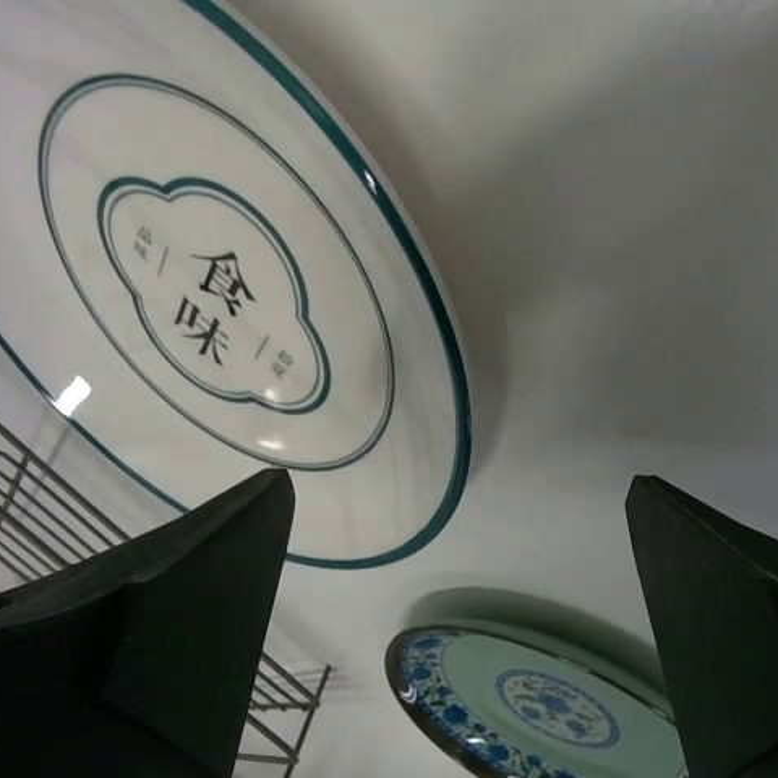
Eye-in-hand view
Q: If this photo were rotated a quarter turn clockwise, which part would the rack at [13, 525] end up in, bottom or top?
A: top
Q: If a crop mistakenly cut the part of the rack at [13, 525] out of the photo, which half was removed, right or left?
A: left
